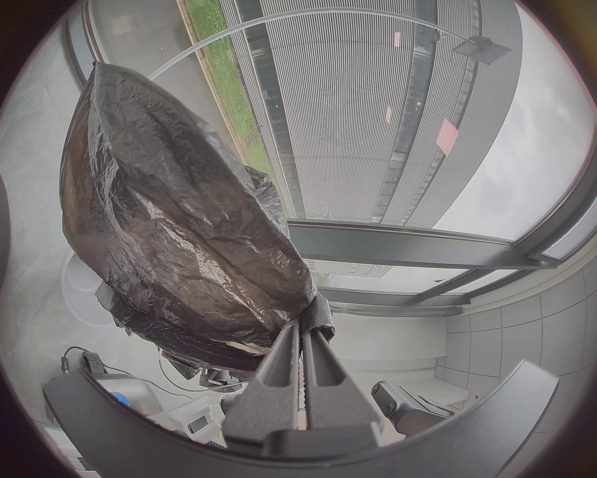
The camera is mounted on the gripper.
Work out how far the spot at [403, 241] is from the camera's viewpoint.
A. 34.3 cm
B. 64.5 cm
B.
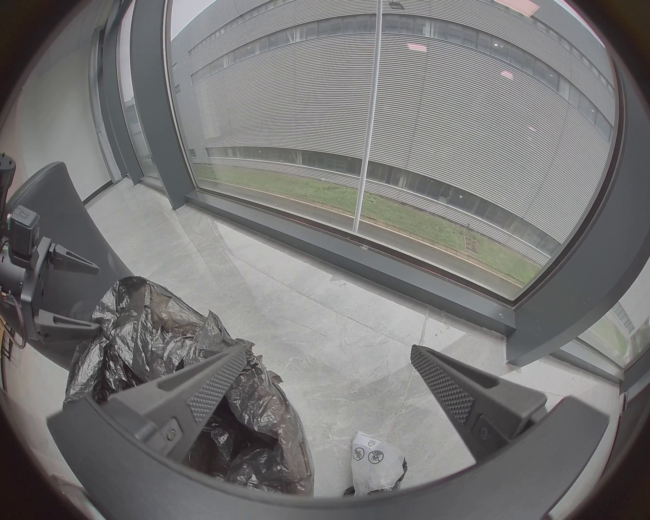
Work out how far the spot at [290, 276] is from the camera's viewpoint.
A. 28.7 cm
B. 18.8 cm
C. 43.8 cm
C.
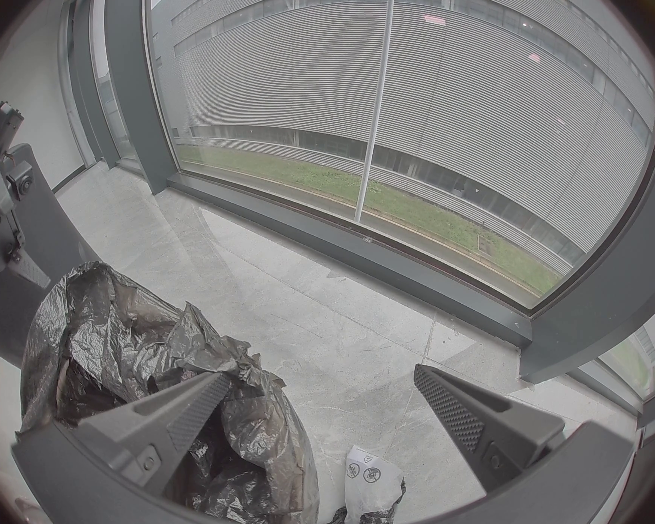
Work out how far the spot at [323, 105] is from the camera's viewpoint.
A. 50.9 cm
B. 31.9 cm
B.
